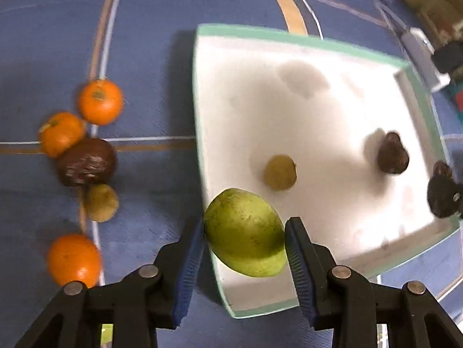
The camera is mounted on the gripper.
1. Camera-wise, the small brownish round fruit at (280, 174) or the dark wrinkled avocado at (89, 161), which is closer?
The dark wrinkled avocado.
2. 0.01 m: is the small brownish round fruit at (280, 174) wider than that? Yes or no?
Yes.
